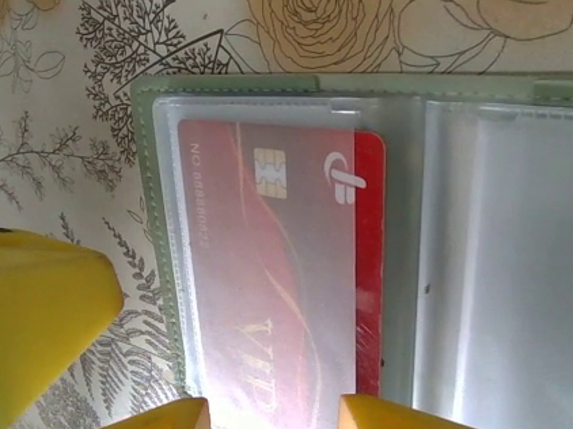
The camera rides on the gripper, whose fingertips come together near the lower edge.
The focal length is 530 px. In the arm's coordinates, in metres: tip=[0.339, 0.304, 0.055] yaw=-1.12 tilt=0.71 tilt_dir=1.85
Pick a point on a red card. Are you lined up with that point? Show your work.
Red card: pixel (265, 288)
Spot straight below the gripper: (365, 345)
Error right in the picture ≈ -0.028 m
Error up in the picture ≈ 0.006 m
Picture right, in the arm's axes = (cos(yaw), sin(yaw)) = (cos(-1.12), sin(-1.12)) = (0.436, -0.900)
Picture up, in the arm's axes = (-sin(yaw), cos(yaw)) = (0.900, 0.436)
Move = error right × picture right + error up × picture up = -0.028 × (0.436, -0.900) + 0.006 × (0.900, 0.436) = (-0.007, 0.028) m
New position = tip + move = (0.339, 0.304) + (-0.007, 0.028) = (0.332, 0.332) m
Distance to move = √((-0.007)² + 0.028²) = 0.029 m
Lined up (within 0.02 m)? 0.029 ≥ 0.02, so no
